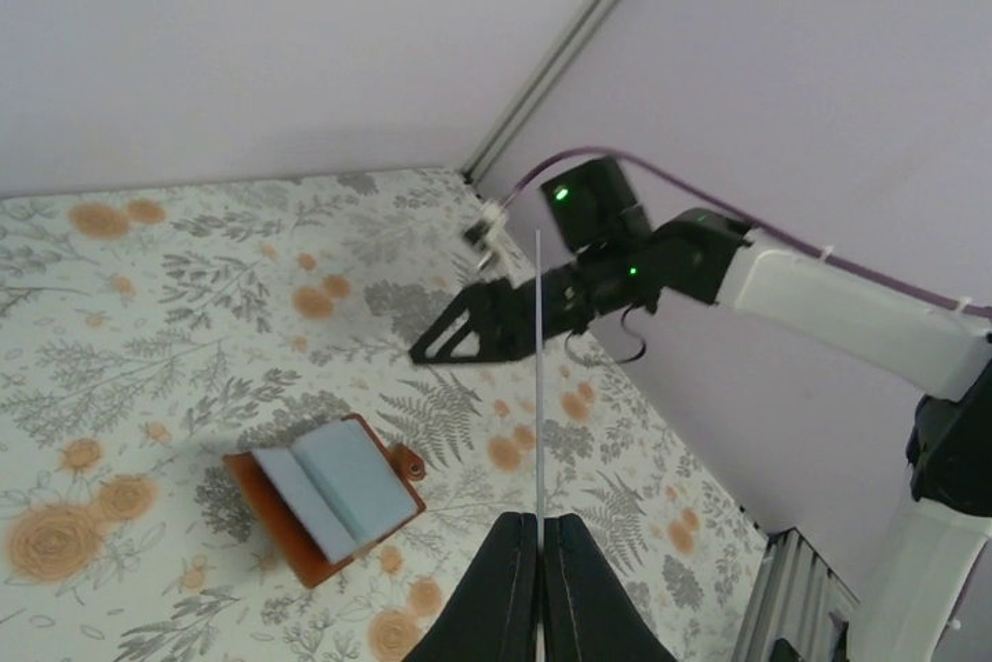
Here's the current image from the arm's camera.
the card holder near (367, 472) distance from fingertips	41.9 cm
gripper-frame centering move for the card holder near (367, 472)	13.8 cm to the left and 23.8 cm down
